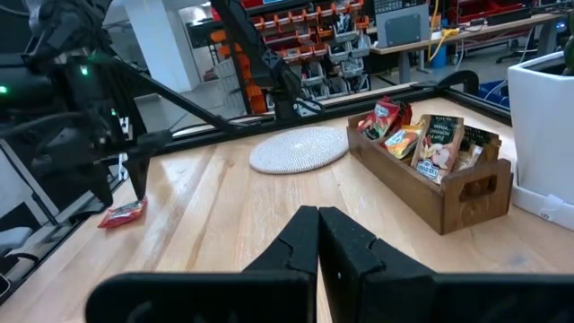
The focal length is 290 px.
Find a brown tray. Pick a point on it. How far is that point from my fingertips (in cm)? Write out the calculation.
Where the fingertips would meet: pixel (316, 212), depth ≈ 10.9 cm
Brown tray: pixel (455, 205), depth ≈ 28.3 cm
Forward = object depth − fingertip depth = 28.3 − 10.9 = 17.4 cm
Right of the fingertips ≈ 15.3 cm
Down from the fingertips ≈ 2.3 cm
Straight-line distance = √(forward² + right² + down²) = √(17.4² + 15.3² + 2.3²) = 23.3 cm
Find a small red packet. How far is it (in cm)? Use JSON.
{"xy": [120, 215], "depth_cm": 44.7}
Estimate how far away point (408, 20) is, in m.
1.922
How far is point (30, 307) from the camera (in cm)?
31.6
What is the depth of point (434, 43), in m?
1.912
